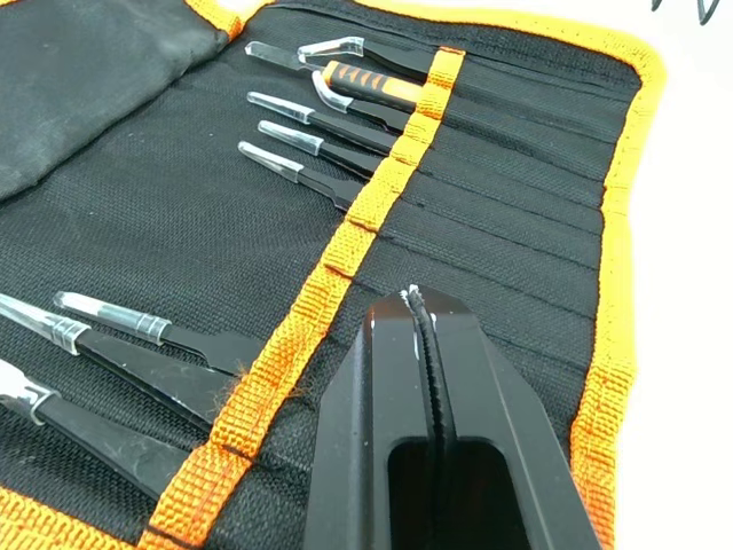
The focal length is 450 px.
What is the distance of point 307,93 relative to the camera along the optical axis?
16.9 cm

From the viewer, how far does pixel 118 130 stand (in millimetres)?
151

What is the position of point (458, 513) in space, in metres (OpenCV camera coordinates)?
(0.013, 0.034, 0.062)

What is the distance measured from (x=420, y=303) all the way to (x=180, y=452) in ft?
0.180

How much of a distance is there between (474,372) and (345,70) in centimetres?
14.0

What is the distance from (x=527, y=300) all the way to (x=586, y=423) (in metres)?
0.032

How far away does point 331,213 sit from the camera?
0.135 metres

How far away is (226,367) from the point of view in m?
0.098

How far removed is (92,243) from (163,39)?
93 mm

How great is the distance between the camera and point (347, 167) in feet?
0.480

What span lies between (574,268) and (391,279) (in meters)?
0.051

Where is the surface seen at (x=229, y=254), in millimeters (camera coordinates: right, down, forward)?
(-36, -4, 119)

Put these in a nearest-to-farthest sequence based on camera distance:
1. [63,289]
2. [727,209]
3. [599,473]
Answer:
[599,473]
[63,289]
[727,209]

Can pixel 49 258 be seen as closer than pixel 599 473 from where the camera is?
No

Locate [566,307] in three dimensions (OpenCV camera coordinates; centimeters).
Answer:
(5.1, 0.9, 11.3)

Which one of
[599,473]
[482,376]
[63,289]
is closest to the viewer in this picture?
[482,376]

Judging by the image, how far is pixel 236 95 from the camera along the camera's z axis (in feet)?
0.546

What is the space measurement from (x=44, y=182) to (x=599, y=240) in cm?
16.6

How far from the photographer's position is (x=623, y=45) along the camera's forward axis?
16.8 centimetres

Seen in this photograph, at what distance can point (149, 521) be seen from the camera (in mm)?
79

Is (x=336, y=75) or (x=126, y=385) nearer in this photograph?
(x=126, y=385)

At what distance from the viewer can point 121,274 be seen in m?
0.114

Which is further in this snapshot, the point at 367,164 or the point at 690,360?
the point at 367,164
